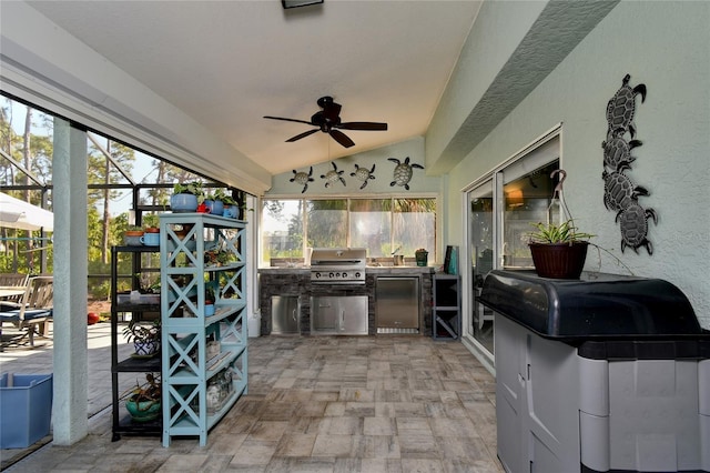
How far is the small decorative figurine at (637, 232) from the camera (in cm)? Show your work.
Edges: (636, 202), (636, 253)
True span ≈ 20.8 cm
Span in the image = 253 − 202 = 51 px
Focal length ≈ 350 px
Depth = focal length × true span / span in the image = 350 × 20.8 / 51 = 142.7 cm
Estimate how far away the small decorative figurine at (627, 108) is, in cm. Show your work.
Edges: (627, 73), (609, 132)
True span ≈ 26.0 cm
Span in the image = √((627 − 609)² + (132 − 73)²) = 62 px
Depth = focal length × true span / span in the image = 350 × 26.0 / 62 = 146.8 cm
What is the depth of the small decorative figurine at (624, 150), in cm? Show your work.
Edges: (602, 145), (642, 145)
True span ≈ 17.6 cm
Span in the image = 642 − 602 = 40 px
Depth = focal length × true span / span in the image = 350 × 17.6 / 40 = 154.0 cm
